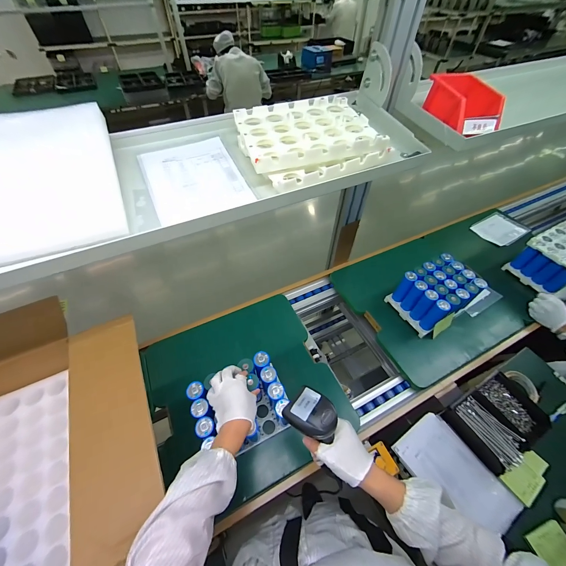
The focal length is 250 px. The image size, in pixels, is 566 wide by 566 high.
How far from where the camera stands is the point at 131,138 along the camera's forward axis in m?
0.458

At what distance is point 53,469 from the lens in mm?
545

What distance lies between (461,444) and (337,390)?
0.340m

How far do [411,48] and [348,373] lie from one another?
1.222 m

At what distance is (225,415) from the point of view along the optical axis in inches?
19.83

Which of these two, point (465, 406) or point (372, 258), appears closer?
point (465, 406)

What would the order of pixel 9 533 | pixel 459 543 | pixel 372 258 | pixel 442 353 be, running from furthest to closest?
pixel 372 258, pixel 442 353, pixel 9 533, pixel 459 543

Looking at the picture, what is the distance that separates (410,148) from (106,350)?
0.783 metres

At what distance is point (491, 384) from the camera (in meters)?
0.747

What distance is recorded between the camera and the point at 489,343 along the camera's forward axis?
2.828 feet

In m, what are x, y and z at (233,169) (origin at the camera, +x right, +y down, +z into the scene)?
(-0.089, -0.206, 0.460)

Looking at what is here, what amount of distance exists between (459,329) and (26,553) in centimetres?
119.8

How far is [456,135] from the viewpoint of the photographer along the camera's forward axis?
0.517 meters

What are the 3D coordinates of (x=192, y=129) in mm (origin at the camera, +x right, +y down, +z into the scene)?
(-176, -300, 498)

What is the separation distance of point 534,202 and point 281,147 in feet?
5.949

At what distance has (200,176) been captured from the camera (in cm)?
44.8

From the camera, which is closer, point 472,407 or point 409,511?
point 409,511

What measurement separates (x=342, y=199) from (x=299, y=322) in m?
0.434

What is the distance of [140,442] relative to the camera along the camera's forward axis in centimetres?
46.1

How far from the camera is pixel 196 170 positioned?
0.454m

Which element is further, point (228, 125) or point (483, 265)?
point (483, 265)

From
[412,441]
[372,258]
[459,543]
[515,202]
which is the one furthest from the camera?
[515,202]

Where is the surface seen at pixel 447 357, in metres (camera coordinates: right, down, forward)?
(0.528, 0.240, 0.816)
